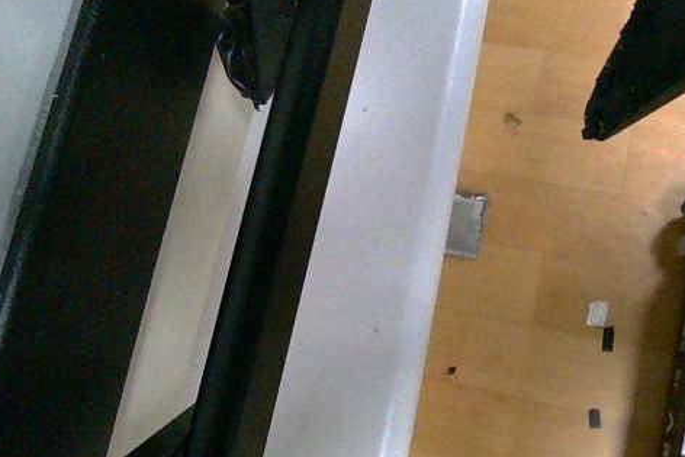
The three-part move needed to put the fingertips on the black bar handle at 257,363 is 2.8 cm left, 2.0 cm up and 1.4 cm back.
